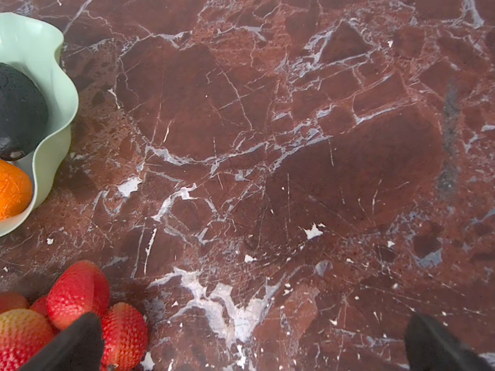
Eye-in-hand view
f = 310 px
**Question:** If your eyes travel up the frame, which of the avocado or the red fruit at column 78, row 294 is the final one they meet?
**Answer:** the avocado

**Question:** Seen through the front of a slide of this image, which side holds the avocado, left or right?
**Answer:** left

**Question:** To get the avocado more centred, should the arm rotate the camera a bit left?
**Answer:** yes

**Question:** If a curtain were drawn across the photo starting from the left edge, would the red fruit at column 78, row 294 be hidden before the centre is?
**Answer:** yes

